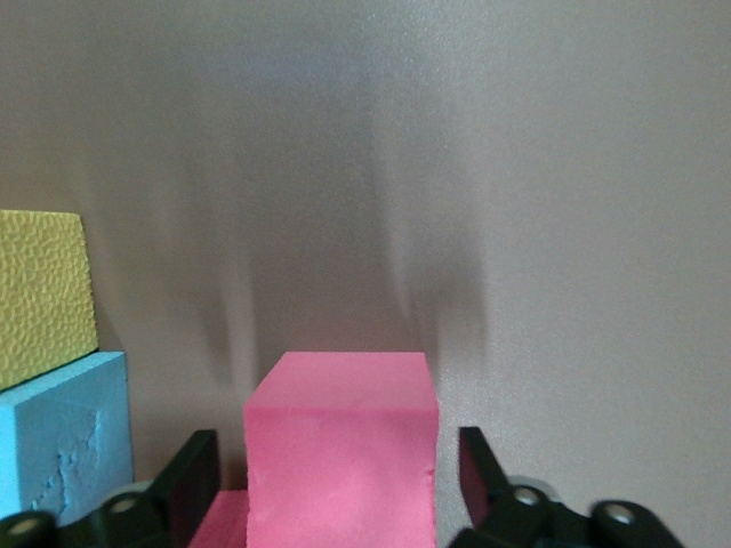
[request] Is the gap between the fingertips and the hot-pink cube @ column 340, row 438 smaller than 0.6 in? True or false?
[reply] false
